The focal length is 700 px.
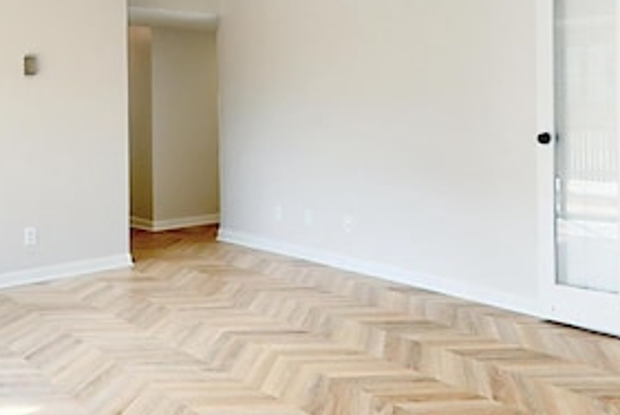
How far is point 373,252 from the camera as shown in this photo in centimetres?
535

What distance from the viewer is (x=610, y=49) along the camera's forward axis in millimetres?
3501

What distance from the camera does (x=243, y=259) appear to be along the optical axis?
20.2 feet

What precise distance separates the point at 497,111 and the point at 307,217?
225 cm

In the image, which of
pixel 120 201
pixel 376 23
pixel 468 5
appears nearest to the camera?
pixel 468 5

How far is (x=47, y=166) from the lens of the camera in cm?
572

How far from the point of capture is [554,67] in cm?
378

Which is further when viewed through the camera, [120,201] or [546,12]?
[120,201]

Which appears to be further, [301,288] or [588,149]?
[301,288]

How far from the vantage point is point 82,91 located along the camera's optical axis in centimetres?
581

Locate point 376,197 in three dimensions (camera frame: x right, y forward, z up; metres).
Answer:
(0.51, 5.28, 0.08)

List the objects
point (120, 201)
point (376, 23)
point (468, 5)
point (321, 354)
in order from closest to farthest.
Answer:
point (321, 354) → point (468, 5) → point (376, 23) → point (120, 201)

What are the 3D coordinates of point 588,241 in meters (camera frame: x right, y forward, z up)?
(1.56, 3.74, -0.20)

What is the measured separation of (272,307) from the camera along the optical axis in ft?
15.0

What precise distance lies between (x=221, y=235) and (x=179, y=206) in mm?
1251

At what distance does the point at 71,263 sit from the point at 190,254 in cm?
99

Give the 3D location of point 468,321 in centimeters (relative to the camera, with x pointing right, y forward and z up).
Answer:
(94, 406, -67)

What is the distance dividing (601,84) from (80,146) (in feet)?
13.2

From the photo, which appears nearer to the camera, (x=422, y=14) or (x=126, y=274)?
(x=422, y=14)

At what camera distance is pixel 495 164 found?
426cm

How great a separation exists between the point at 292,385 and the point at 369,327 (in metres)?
0.91

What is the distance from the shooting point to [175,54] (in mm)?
8053

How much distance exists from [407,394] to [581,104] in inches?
73.2
